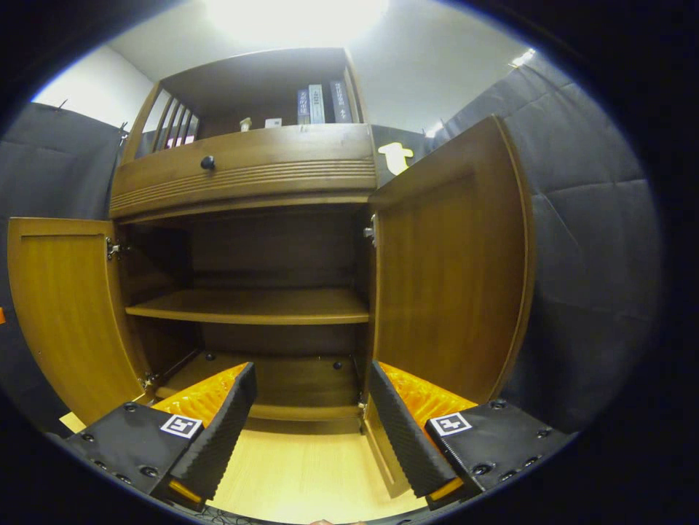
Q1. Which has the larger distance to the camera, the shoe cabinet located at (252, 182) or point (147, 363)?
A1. point (147, 363)

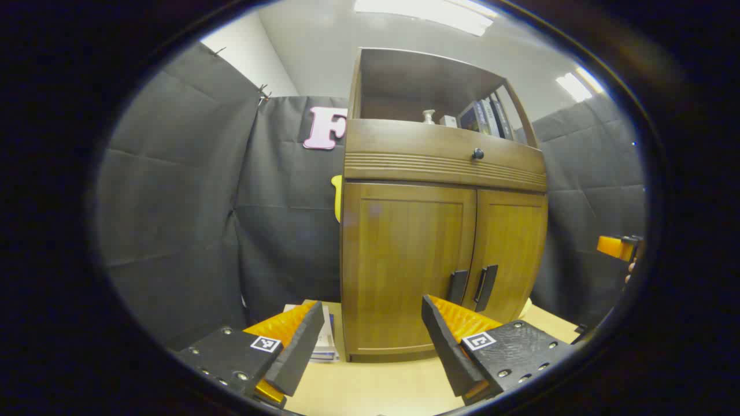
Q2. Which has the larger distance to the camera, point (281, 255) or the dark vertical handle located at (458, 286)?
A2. point (281, 255)

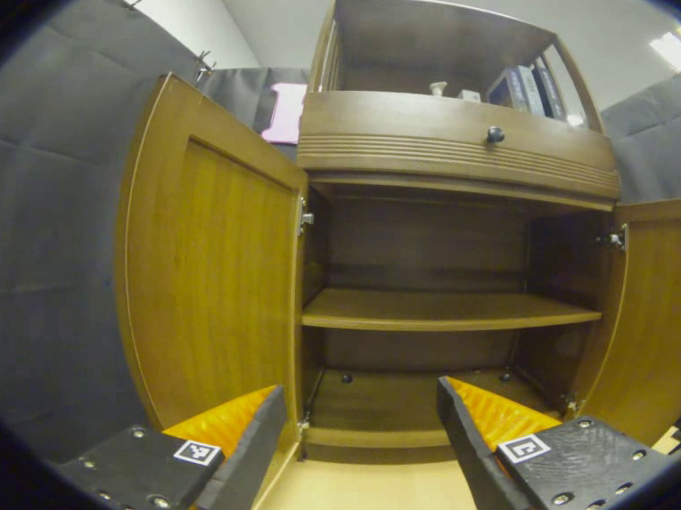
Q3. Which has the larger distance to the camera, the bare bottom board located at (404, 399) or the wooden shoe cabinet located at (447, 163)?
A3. bare bottom board

